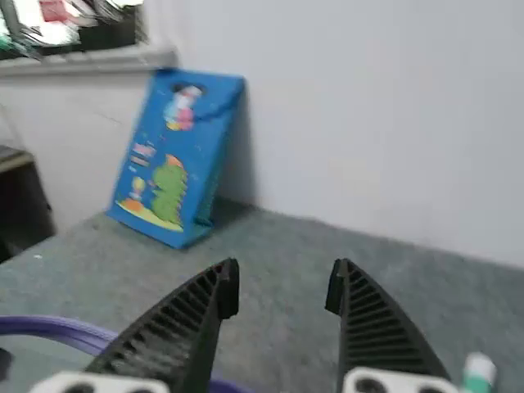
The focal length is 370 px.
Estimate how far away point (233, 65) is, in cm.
53.7
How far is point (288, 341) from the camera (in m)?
0.37
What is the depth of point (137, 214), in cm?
58.7
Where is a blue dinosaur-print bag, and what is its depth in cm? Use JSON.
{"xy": [176, 156], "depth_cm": 56.4}
